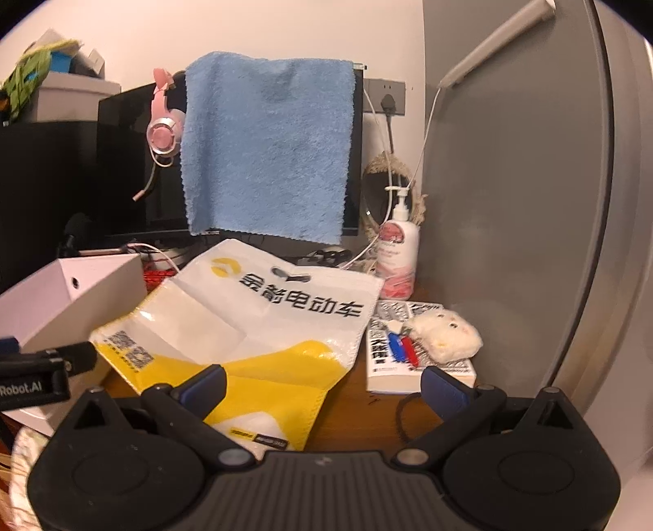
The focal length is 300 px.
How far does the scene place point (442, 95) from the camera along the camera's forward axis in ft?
1.38

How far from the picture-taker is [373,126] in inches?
24.47

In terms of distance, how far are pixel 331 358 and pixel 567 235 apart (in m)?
0.29

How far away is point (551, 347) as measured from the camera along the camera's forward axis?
21.8 cm

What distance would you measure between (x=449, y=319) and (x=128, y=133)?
713 mm

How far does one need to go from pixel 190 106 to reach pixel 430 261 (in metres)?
0.55

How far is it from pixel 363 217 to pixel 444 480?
0.64m

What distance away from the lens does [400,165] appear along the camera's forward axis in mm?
537

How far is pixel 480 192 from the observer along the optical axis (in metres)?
0.35

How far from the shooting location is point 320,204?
1.878 feet

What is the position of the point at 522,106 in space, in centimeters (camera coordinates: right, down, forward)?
(20.6, -20.0, 22.0)

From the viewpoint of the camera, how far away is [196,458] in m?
0.05

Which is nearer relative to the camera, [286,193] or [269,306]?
[269,306]

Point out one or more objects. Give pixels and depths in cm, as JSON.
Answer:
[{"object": "pump bottle", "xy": [397, 253], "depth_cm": 49.4}, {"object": "plush toy", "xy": [444, 335], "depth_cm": 32.5}, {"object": "book", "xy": [386, 374], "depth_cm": 32.0}, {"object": "grey cabinet", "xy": [509, 204], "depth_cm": 28.4}]

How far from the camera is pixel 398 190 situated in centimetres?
48.0

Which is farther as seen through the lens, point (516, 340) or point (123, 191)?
point (123, 191)

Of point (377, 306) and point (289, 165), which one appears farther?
point (289, 165)

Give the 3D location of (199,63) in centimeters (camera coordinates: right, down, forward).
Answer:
(-23.8, -44.5, 41.0)
